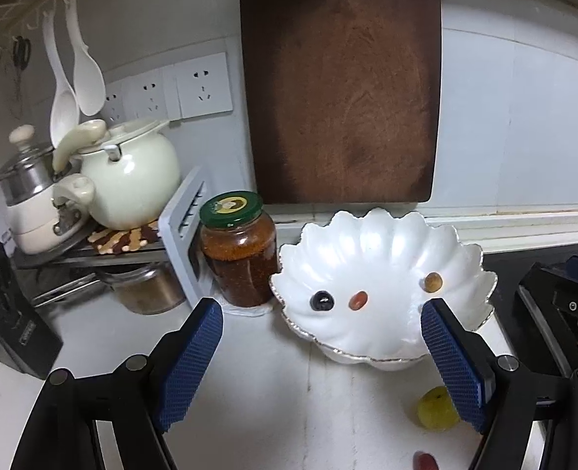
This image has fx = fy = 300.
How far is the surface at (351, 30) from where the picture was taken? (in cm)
31.5 cm

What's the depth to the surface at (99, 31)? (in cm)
35.1 cm

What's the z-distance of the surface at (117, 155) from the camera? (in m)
0.317 m

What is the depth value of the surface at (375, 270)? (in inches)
17.5 in

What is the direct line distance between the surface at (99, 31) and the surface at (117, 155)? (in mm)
269 mm

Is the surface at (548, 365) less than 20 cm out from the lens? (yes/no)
no

